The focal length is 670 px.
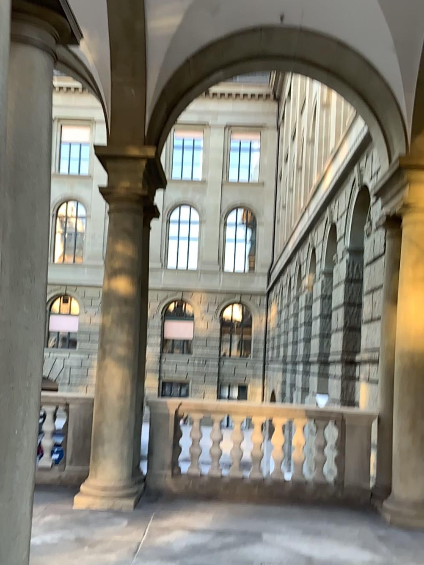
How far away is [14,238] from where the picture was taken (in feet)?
10.0

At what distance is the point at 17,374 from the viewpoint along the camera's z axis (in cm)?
303

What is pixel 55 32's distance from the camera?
3310 mm

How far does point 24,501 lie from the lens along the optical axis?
10.0ft

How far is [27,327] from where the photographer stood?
3067 mm

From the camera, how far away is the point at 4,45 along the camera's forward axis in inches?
105

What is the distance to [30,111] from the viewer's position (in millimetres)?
3232
